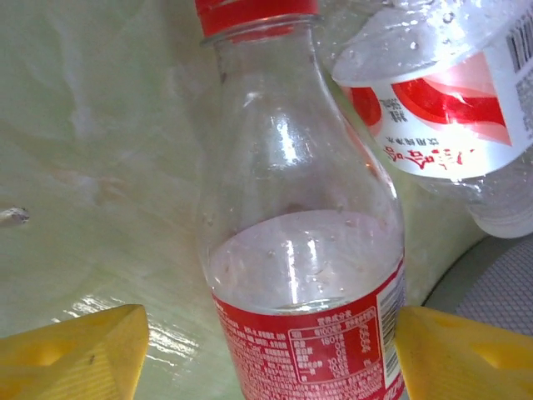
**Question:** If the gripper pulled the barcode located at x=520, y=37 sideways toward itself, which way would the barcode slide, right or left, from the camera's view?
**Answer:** Left.

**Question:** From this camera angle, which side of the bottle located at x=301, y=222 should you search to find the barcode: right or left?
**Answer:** Right.

